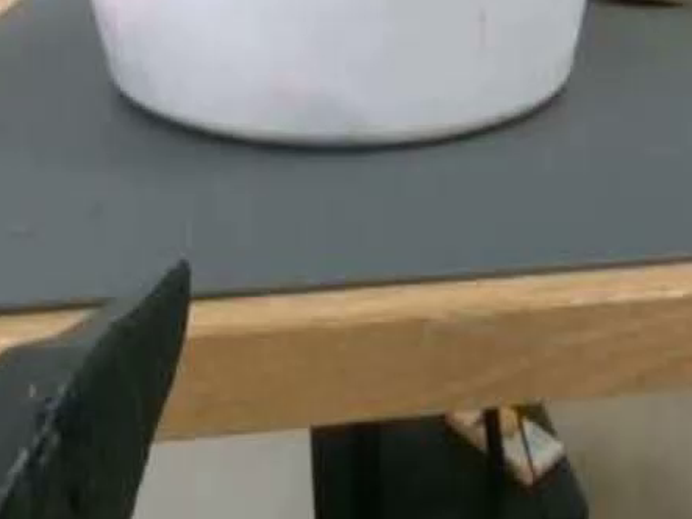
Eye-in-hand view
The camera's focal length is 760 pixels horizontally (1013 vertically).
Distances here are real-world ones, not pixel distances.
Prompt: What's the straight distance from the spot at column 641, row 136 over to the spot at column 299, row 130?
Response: 12.6 centimeters

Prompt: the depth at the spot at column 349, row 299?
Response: 20.2 centimeters

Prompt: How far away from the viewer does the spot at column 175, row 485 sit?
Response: 101.6 centimeters

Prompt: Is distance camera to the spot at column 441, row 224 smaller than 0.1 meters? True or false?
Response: False

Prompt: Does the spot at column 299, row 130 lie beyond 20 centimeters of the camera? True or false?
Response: True

